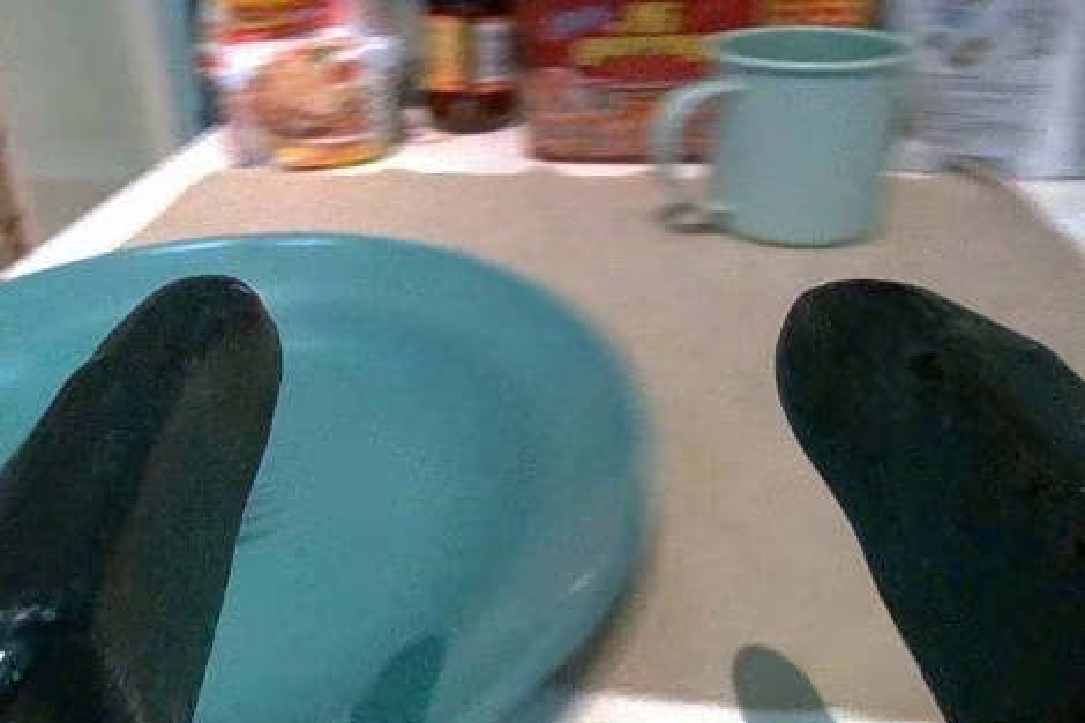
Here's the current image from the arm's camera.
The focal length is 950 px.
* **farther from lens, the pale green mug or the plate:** pale green mug
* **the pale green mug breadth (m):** 0.096
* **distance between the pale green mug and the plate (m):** 0.212
